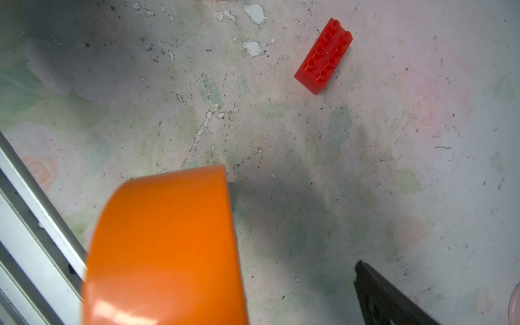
left or right from the gripper to the orange round-topped brick at [163, 271]: left
Cam view up-or-down from the gripper axis for the orange round-topped brick at [163, 271]: up
the orange round-topped brick at [163, 271] depth value: 65 millimetres
